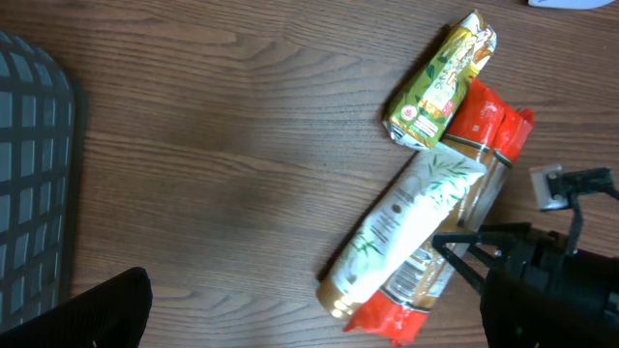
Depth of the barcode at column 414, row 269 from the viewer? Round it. Around 0.33 m.
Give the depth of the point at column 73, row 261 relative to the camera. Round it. Looks like 0.34 m.
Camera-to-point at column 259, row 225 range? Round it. The camera is 0.35 m from the point at column 259, row 225.
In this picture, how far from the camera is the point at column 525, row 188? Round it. It's about 0.37 m away.
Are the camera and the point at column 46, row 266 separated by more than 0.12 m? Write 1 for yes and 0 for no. 1
